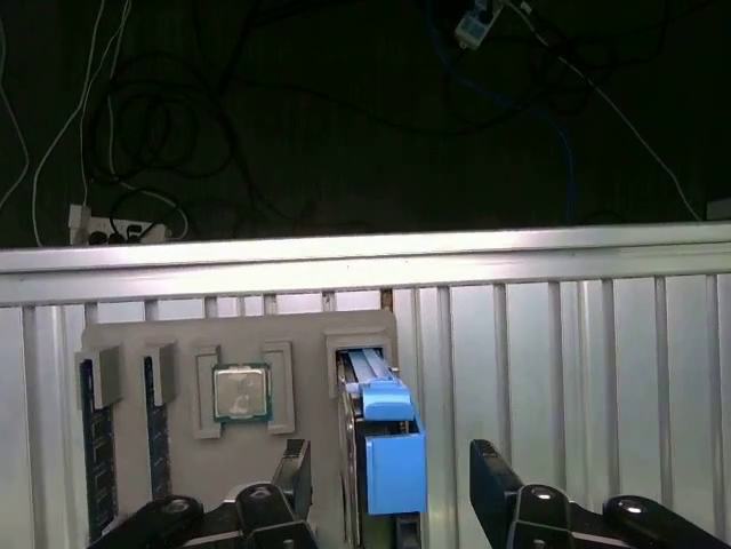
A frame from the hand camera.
Question: Which vertical rule-of-thirds line is the processor chip at 241,392 nearer to: left or right?
Answer: left

Question: At a constant speed, which of the disk or the processor chip at 241,392 would the camera reach sooner if heading straight for it?
Answer: the disk

Question: Camera's view: is rightward or leftward the way to push the processor chip at 241,392 so it ends up touching the disk?
Answer: rightward

